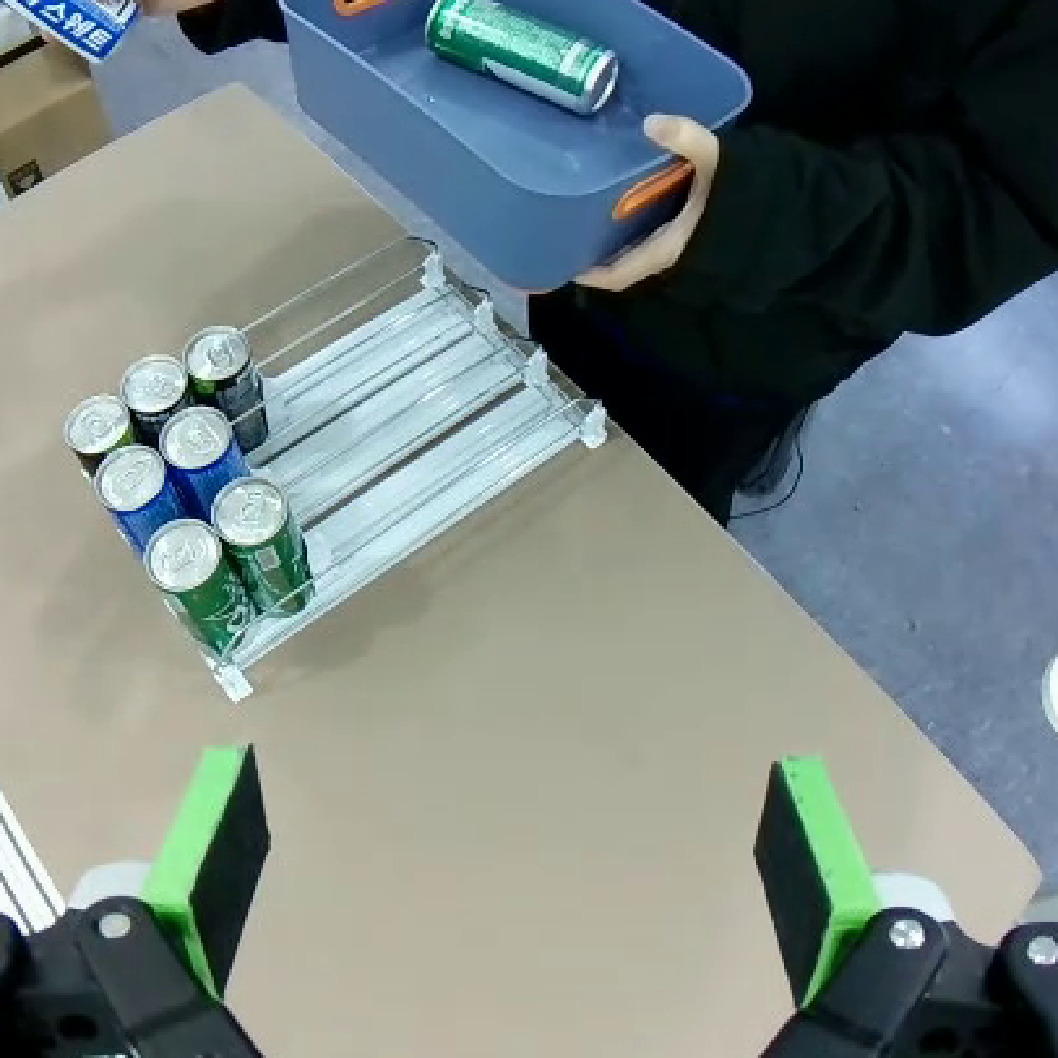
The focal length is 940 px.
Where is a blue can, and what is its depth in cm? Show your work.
Pixel: (199, 444)
Endpoints: (173, 475), (239, 443)
Size in the image = √((239 − 173)² + (475 − 443)²) = 73 px
Physical size ≈ 5.1 cm
Depth = focal length × physical size ÷ size in the image = 940 × 5.1 ÷ 73 = 65.7 cm
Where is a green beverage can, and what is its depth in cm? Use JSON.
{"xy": [188, 566], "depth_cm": 58.3}
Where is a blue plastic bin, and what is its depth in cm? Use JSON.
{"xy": [525, 217], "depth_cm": 49.9}
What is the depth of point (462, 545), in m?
0.75
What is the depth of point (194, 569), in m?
0.58
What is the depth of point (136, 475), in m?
0.61
